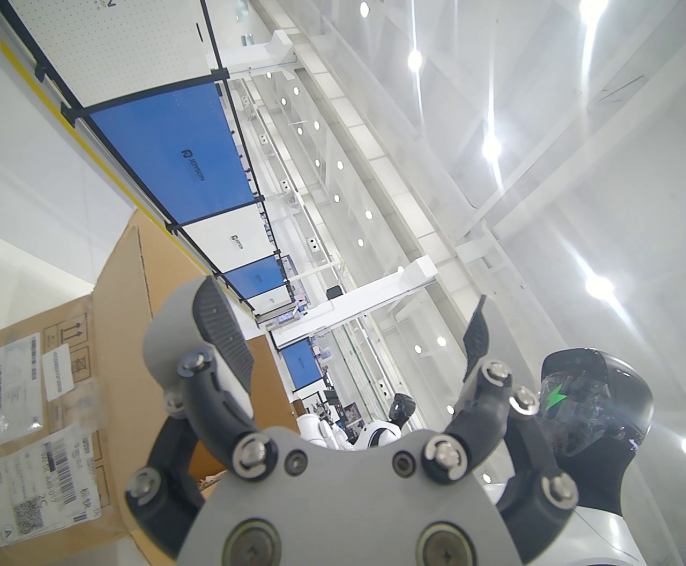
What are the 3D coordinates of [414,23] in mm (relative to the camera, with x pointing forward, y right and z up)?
(4596, 1220, 5019)

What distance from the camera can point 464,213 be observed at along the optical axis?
17.915 feet

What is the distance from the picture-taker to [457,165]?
5.254 m

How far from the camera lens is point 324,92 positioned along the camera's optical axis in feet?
23.592

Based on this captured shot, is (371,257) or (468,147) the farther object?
(371,257)

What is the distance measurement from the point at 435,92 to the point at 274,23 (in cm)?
645.7

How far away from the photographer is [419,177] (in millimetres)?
6097

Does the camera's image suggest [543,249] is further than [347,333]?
No

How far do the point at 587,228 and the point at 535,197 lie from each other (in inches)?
37.24

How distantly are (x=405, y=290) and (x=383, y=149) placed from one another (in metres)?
3.765

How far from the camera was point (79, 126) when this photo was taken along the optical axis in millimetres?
1760

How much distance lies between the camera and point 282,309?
6.274 meters

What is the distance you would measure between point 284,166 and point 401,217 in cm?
442.3

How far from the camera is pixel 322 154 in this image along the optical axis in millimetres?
8440

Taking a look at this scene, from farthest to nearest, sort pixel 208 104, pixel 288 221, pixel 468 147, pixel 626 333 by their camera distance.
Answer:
pixel 288 221, pixel 468 147, pixel 626 333, pixel 208 104

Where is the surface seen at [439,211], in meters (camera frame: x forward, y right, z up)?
(6.020, 2.117, 1.709)

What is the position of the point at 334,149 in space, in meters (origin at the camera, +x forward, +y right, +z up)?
(7.982, -0.477, 4.224)

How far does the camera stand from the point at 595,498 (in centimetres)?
33.8

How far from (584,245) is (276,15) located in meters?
10.514

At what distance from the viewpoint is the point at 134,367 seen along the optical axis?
0.658 feet

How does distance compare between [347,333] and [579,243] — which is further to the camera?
[347,333]

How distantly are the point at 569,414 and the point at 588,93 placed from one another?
4862 mm

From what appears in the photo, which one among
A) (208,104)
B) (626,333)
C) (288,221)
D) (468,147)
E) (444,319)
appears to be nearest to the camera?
(208,104)
